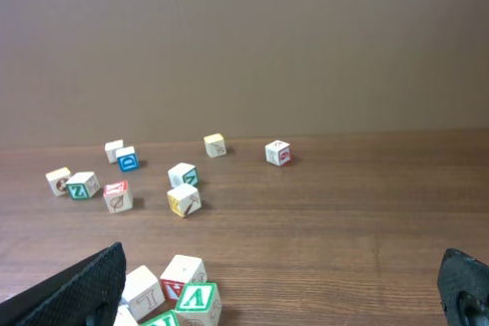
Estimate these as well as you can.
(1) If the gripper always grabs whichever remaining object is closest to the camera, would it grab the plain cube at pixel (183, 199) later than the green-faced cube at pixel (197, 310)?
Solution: yes
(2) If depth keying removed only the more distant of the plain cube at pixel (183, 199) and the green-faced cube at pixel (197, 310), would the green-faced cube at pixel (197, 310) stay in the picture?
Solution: yes
